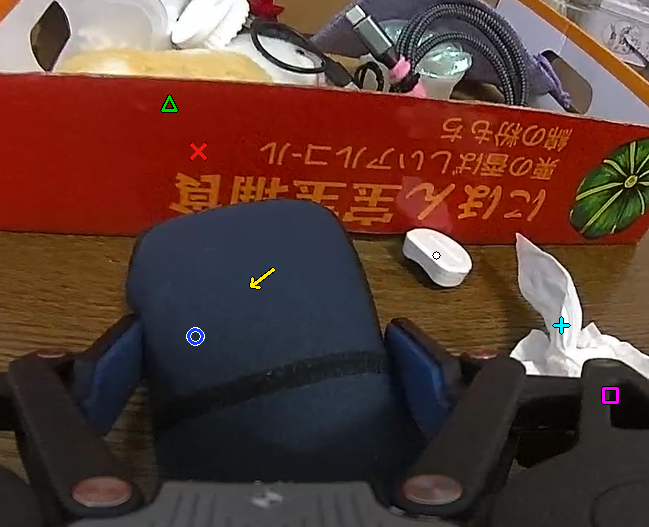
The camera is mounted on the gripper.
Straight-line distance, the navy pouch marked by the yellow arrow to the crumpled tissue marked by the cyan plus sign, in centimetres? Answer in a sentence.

They're about 10.7 centimetres apart.

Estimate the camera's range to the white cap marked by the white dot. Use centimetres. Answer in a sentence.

I'd say 21.6 centimetres.

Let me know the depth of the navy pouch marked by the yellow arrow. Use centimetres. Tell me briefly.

Depth: 14.9 centimetres.

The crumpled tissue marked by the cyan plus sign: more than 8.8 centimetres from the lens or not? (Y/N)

Y

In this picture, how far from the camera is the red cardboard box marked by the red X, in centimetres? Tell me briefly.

Estimated at 18.6 centimetres.

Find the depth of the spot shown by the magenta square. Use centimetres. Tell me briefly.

Around 9.1 centimetres.

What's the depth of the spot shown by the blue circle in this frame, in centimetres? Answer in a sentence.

I'd estimate 14.0 centimetres.

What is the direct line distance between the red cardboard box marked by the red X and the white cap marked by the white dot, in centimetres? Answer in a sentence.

I get 9.8 centimetres.

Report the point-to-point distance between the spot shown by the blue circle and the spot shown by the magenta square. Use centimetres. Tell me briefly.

Looks like 9.7 centimetres.

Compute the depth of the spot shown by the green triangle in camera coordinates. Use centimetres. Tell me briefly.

17.1 centimetres or so.

